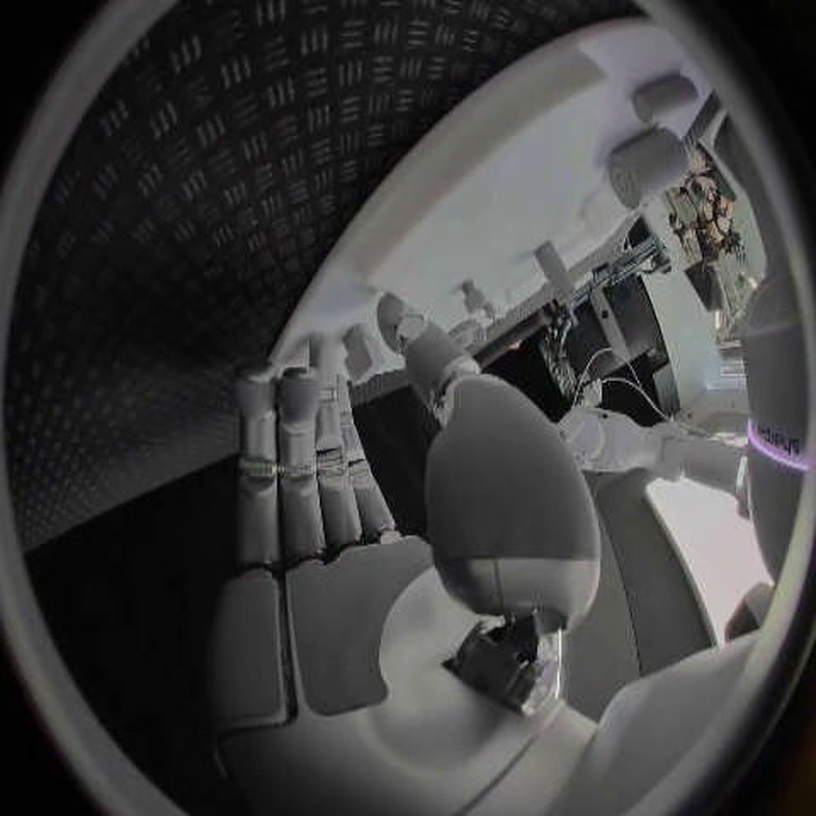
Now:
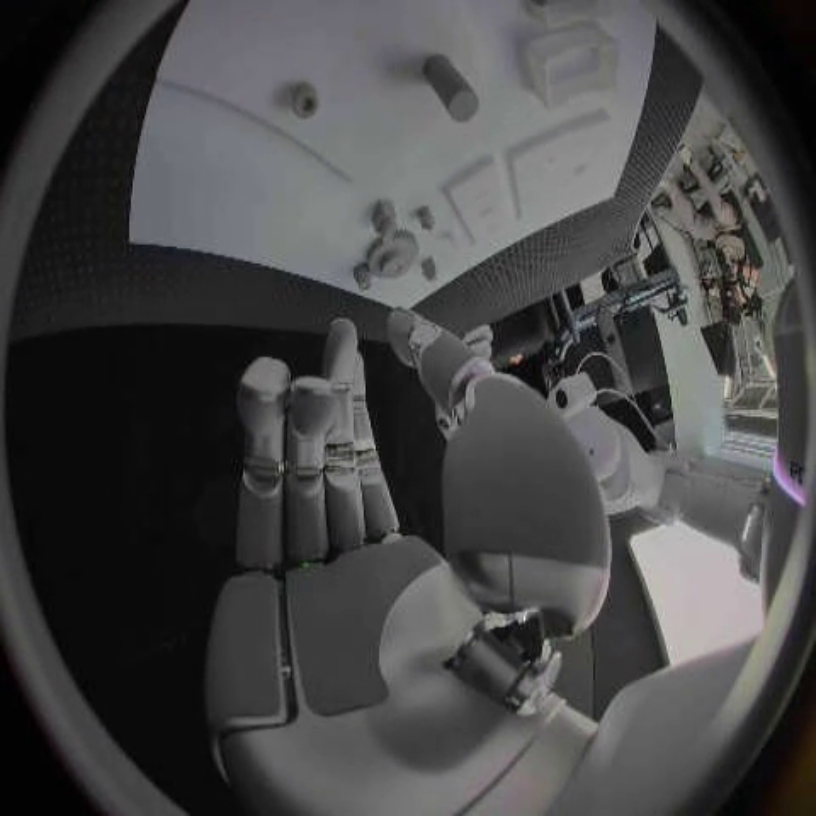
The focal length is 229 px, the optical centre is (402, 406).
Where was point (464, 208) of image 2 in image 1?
[515, 295]
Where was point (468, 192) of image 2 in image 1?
[522, 287]
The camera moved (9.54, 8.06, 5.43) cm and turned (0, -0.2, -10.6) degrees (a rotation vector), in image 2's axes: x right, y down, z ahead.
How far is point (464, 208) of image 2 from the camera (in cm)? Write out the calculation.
Match in image 1: (515, 295)
Lens distortion: too large to triangulate
Depth by eye ≈ 19.7 cm
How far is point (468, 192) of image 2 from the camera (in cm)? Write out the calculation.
Match in image 1: (522, 287)
Lens distortion: too large to triangulate
Depth by eye ≈ 17.8 cm
